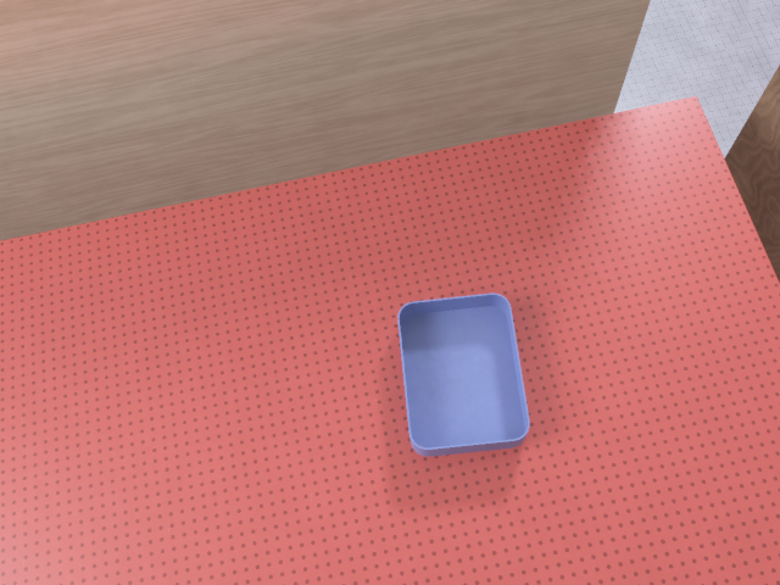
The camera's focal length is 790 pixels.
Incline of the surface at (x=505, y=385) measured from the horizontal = 0 deg
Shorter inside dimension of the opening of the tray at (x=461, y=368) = 13 centimetres
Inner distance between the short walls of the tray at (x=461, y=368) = 17 centimetres
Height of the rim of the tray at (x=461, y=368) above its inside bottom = 3 centimetres
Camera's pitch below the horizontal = 66 deg
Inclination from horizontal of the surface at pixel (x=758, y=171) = 90 deg
